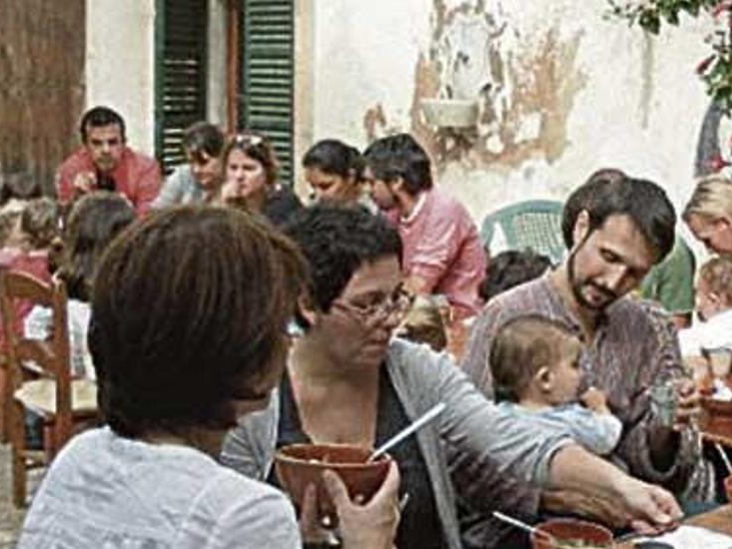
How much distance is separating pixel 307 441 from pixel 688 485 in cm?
108

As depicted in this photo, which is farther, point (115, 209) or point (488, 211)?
point (488, 211)

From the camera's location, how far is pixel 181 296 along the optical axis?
172cm

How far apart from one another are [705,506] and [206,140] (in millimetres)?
4273

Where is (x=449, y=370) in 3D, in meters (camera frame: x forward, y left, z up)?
(2.87, -0.14, -0.16)

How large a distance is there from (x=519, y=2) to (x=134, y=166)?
1.99 metres

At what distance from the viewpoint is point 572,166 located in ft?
24.1

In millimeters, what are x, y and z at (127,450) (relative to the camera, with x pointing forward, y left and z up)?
(1753, 249, -184)

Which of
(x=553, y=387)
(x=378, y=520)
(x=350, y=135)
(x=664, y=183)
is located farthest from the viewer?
(x=350, y=135)

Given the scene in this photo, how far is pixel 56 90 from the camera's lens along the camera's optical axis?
31.9 feet

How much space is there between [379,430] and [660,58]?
4.43m

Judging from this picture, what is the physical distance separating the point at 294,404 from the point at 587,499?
0.54 m

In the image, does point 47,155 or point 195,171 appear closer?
point 195,171

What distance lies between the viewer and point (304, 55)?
883 cm

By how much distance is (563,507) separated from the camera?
2904 mm

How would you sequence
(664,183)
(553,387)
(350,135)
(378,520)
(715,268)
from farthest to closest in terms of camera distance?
(350,135) → (664,183) → (715,268) → (553,387) → (378,520)

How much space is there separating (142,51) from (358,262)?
7.43 meters

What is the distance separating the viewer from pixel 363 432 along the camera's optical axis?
277 cm

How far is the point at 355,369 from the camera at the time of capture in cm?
276

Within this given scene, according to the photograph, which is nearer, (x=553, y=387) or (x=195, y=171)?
(x=553, y=387)

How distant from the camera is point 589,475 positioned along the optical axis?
2846 mm

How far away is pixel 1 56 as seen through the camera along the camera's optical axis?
9467 mm

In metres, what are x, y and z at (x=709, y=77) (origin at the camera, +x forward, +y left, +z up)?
(5.66, -1.18, 0.67)
